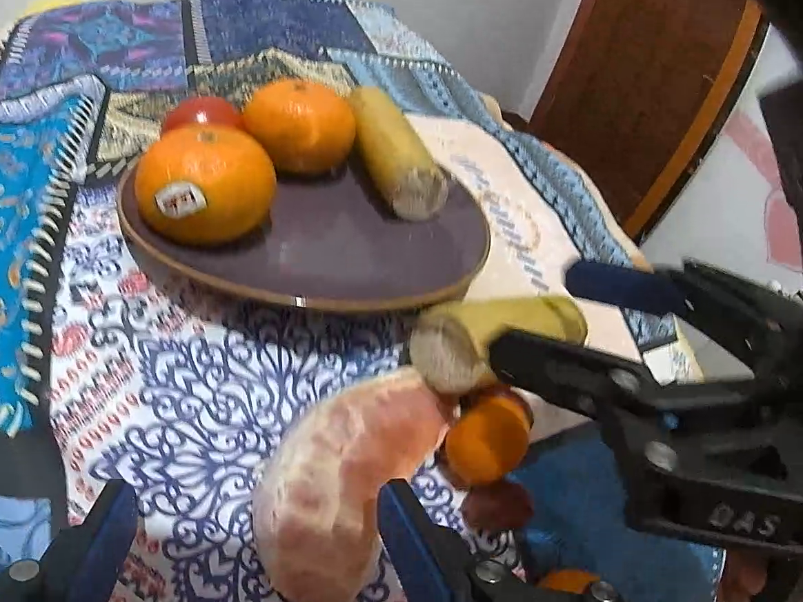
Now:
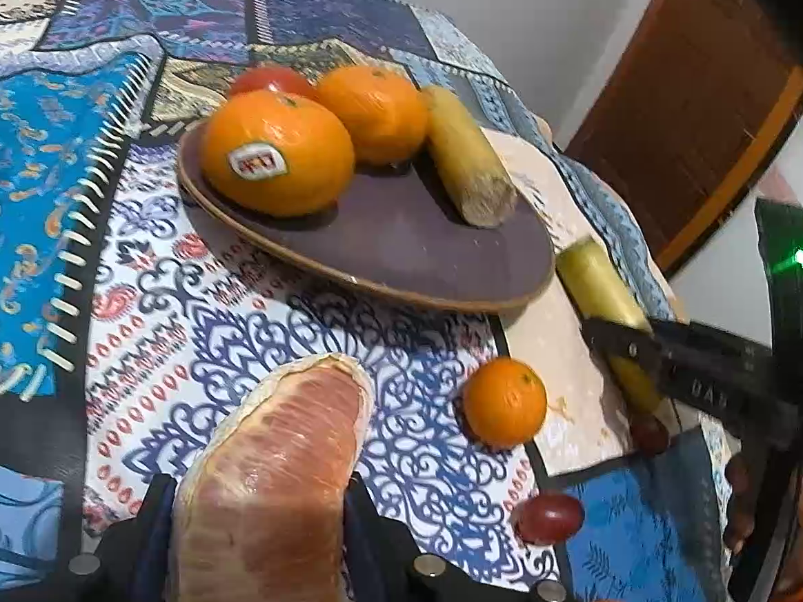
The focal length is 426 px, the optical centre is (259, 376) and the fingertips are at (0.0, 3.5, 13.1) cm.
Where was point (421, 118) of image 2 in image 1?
[347, 124]
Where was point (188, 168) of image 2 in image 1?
[126, 209]
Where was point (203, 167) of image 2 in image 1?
[138, 207]
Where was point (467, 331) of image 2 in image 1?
[402, 326]
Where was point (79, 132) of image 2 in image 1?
[31, 183]
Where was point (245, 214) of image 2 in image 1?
[179, 247]
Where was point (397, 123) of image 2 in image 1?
[320, 134]
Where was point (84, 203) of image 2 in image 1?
[38, 252]
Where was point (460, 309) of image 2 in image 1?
[391, 308]
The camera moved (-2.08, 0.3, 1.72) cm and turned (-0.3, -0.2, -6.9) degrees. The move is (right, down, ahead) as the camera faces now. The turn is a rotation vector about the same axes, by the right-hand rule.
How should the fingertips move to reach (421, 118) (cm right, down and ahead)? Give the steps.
In image 1: (347, 124)
Lens distortion: too large to triangulate
Estimated depth ≈ 18.3 cm
Right of the camera ≈ 8.6 cm
Down from the camera ≈ -13.7 cm
From the fingertips = (right, down, depth) - fingertips = (8.6, -13.7, 18.3) - (0.0, 3.5, 13.1) = (8.6, -17.2, 5.2) cm
Is that point where the fingertips would close? no
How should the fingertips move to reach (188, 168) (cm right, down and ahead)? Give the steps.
In image 1: (126, 209)
Lens distortion: too large to triangulate
Estimated depth ≈ 16.1 cm
Right of the camera ≈ -3.0 cm
Down from the camera ≈ -8.7 cm
From the fingertips = (right, down, depth) - fingertips = (-3.0, -8.7, 16.1) - (0.0, 3.5, 13.1) = (-3.0, -12.2, 3.0) cm
Is that point where the fingertips would close? no
